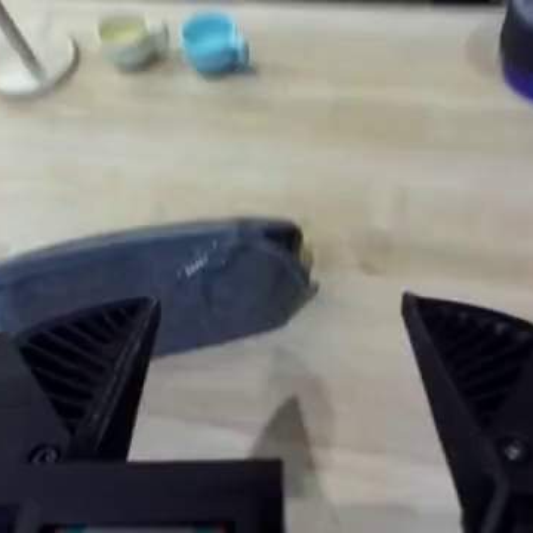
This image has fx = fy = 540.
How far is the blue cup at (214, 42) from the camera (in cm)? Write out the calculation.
True size: about 5.8 cm
Endpoints: (183, 49), (243, 37)
Apparent size = sqrt((243 - 183)^2 + (49 - 37)^2) = 61 px
Distance from the camera = focal length * true size / apparent size = 540 * 5.8 / 61 = 51.3 cm
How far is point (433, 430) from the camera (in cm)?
37.4
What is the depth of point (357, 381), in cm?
39.4
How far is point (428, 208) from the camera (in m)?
0.452
